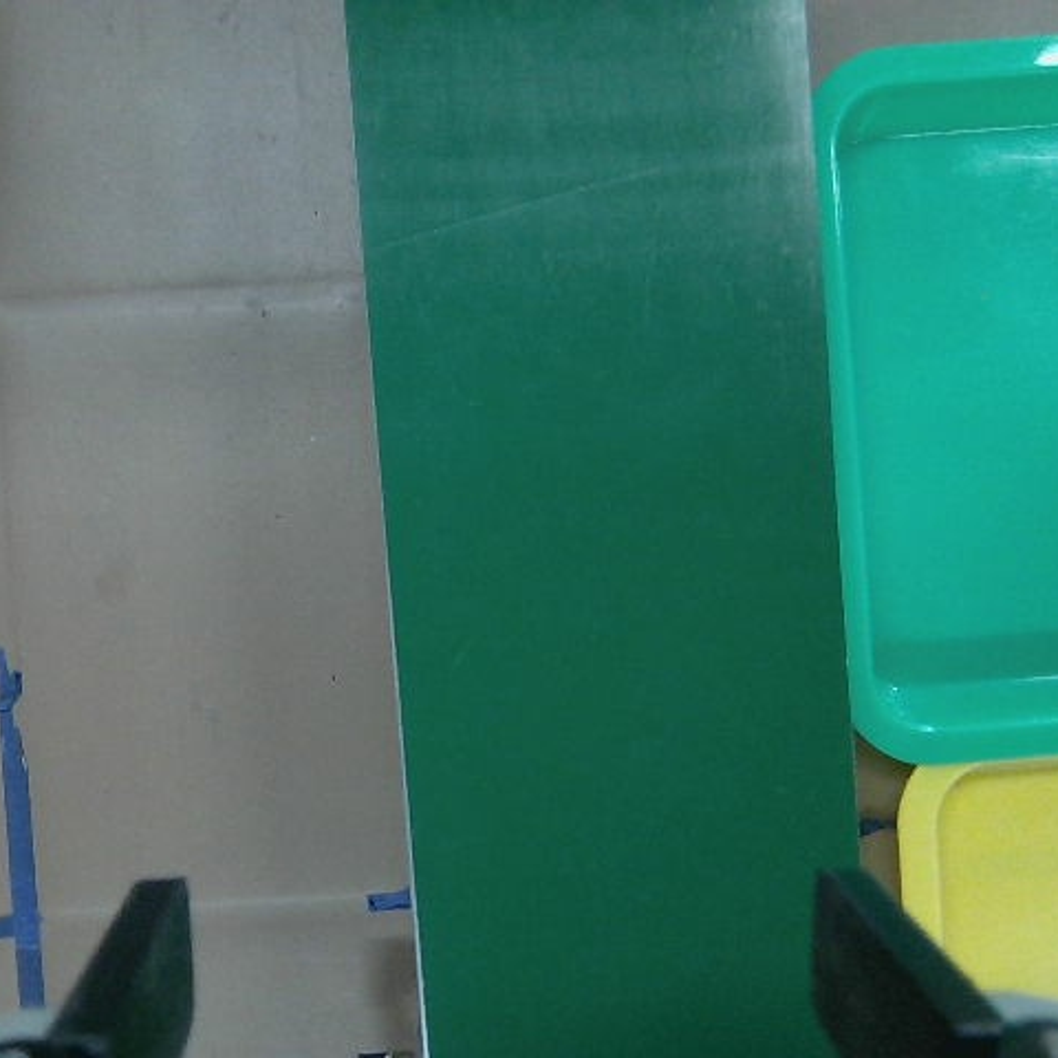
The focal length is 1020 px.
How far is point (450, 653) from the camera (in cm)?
33.2
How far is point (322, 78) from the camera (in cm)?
40.0
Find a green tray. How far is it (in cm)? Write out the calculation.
Position in the image: (968, 155)
Endpoints: (968, 45), (968, 759)
Size in the image = 759 - 45 = 714 px
Physical size ≈ 26.1 cm
Depth = focal length · physical size / size in the image = 1020 · 26.1 / 714 = 37.3 cm
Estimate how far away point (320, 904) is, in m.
0.409
